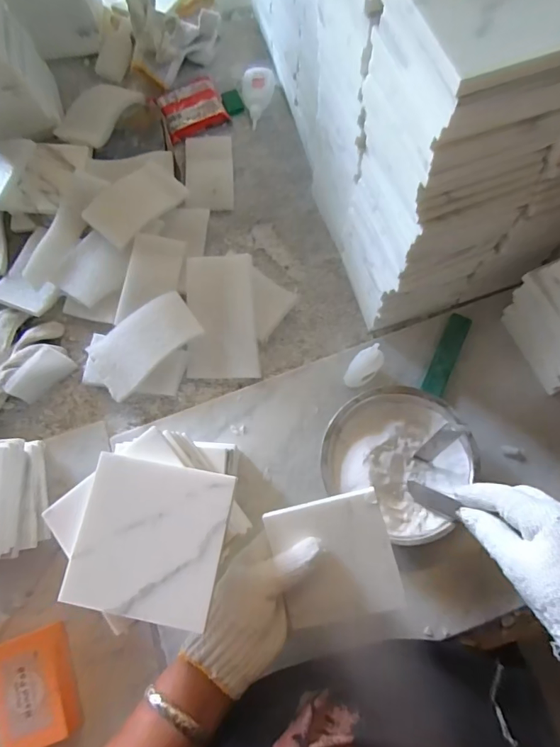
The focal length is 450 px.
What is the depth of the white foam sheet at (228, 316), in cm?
52.1
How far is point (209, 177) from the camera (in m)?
0.58
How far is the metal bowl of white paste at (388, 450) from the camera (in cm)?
46.2
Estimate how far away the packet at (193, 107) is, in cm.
62.1
